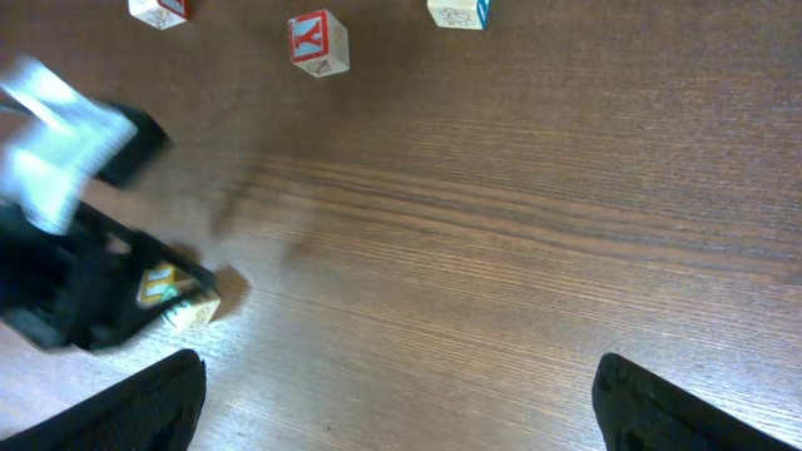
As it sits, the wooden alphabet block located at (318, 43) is 31mm tall.
